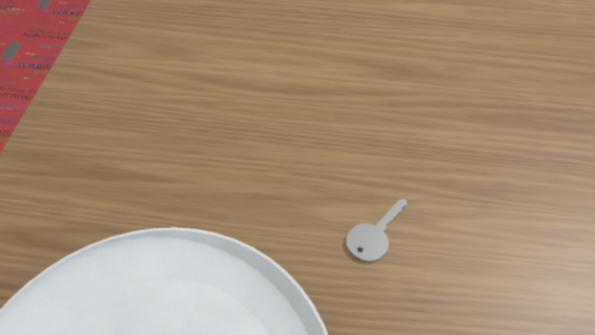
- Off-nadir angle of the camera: 39 degrees
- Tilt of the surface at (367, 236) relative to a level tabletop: 0 degrees
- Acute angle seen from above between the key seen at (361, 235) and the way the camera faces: 48 degrees
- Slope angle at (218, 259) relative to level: 21 degrees
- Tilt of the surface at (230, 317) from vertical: 90 degrees
